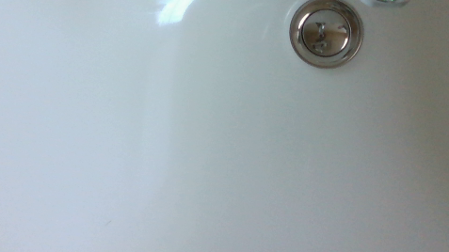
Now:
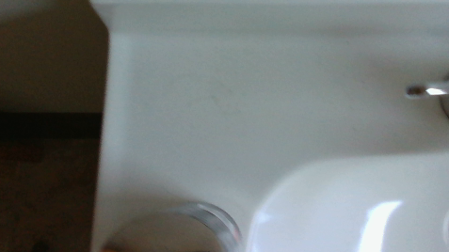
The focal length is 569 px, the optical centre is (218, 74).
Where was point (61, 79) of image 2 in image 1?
out of view
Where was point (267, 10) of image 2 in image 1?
out of view
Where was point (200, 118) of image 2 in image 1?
out of view
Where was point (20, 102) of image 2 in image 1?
out of view
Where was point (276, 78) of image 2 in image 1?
out of view
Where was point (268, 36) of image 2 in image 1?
out of view
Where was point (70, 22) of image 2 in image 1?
out of view
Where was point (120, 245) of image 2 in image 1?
out of view
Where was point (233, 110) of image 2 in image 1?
out of view
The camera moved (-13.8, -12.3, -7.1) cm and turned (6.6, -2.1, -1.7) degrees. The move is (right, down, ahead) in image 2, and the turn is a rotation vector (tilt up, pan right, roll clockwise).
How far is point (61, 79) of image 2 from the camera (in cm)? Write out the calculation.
Match in image 1: out of view, so can't triangulate
Depth ~ 74.0 cm
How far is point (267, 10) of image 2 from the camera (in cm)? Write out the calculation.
Match in image 1: out of view, so can't triangulate
Depth ~ 35.9 cm
